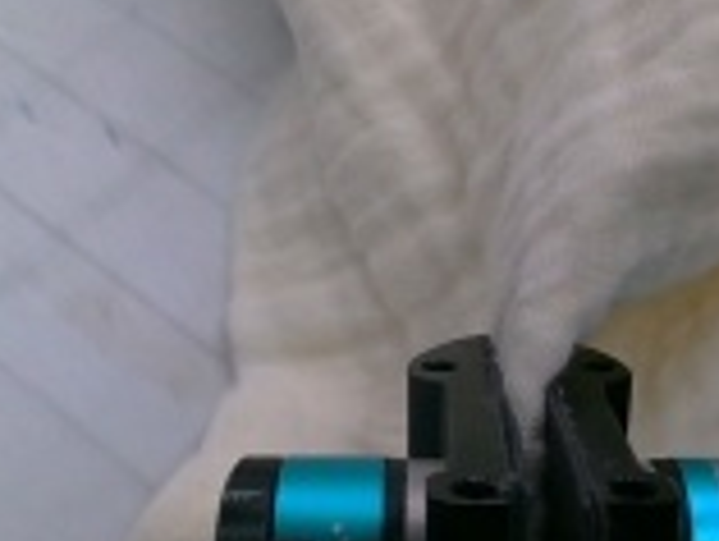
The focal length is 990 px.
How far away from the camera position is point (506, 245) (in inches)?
4.64

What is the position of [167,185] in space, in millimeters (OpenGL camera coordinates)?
(-30, 13, -158)

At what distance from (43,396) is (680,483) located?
8.9cm

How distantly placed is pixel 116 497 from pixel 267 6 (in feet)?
0.318

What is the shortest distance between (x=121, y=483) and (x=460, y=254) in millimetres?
53

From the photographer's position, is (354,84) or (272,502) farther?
(354,84)

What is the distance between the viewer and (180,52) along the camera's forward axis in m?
0.176

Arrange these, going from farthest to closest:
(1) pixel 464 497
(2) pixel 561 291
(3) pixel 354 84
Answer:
1. (3) pixel 354 84
2. (2) pixel 561 291
3. (1) pixel 464 497

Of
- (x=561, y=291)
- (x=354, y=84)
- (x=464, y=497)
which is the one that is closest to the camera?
(x=464, y=497)

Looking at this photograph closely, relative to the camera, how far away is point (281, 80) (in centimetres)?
17.3

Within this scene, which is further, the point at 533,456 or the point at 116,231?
the point at 116,231

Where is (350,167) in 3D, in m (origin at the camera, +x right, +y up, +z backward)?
(-0.001, 0.014, -0.141)

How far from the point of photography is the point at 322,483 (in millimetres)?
84

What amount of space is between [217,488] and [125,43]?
0.088 metres

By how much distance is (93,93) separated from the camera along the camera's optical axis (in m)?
0.168

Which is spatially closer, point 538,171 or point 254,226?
point 538,171

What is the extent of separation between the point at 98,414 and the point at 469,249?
0.178 feet

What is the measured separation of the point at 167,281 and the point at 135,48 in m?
0.049

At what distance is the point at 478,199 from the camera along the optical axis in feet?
0.424

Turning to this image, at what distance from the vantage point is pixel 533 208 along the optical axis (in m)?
0.110

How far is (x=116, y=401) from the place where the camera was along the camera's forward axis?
0.135 m

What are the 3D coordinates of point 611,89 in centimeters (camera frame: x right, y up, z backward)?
(2.8, 2.0, -11.0)

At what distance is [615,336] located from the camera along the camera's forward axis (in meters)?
0.125
